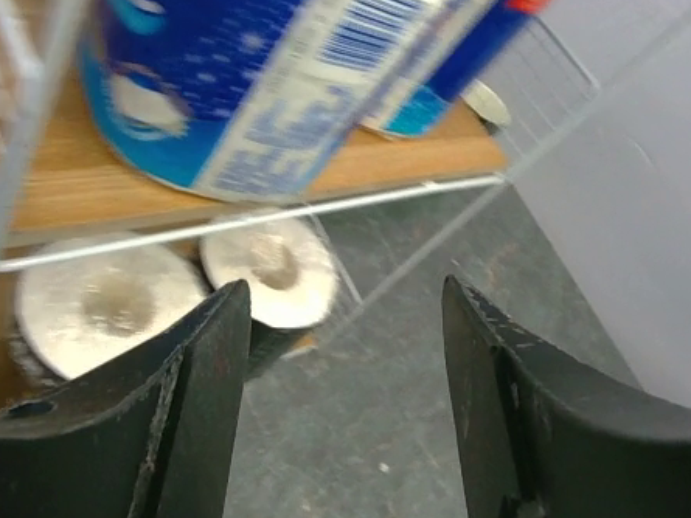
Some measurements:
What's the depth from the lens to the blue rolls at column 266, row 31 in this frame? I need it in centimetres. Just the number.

16.7

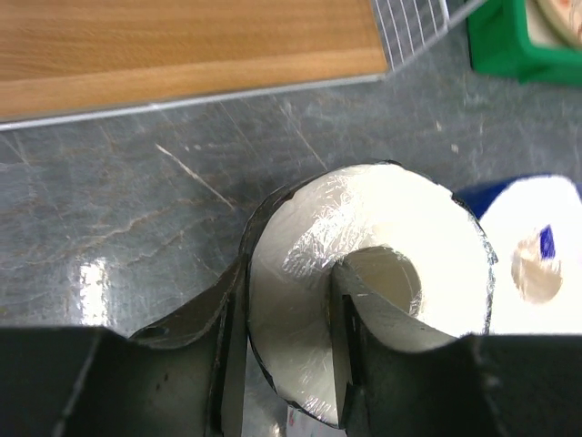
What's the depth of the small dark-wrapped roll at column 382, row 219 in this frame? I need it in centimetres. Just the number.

13.4

